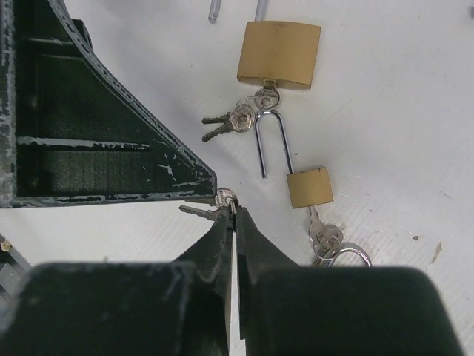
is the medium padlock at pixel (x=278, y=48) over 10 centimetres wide no
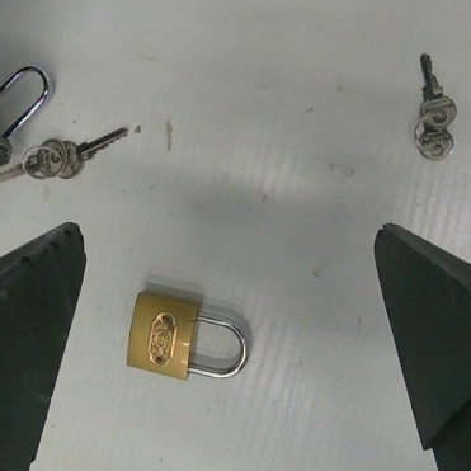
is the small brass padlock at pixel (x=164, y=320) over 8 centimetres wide no
